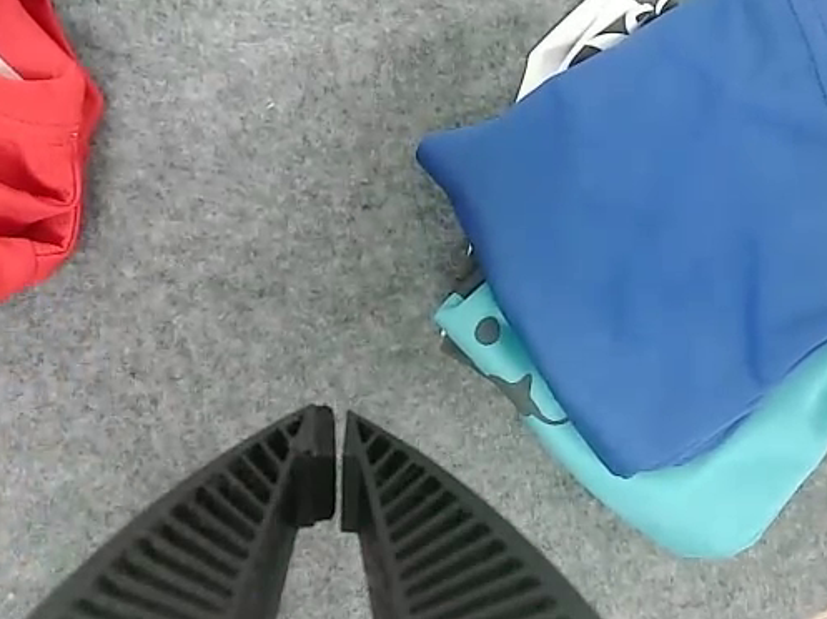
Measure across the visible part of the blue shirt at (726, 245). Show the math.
Actual span ≈ 12.8 cm
Edge pixels: (620, 45), (791, 367)
Span in pixels = sqrt((791 - 620)^2 + (367 - 45)^2) = 365 px
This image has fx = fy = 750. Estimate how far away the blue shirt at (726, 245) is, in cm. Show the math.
Distance = focal length * actual span / span in pixels = 750 * 12.8 / 365 = 26.3 cm
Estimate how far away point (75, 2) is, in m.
0.282
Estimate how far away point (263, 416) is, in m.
0.287
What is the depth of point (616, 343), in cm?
25.6
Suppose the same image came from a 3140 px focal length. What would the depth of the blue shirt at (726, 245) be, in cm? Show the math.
Distance = focal length * actual span / span in pixels = 3140 * 12.8 / 365 = 110.1 cm
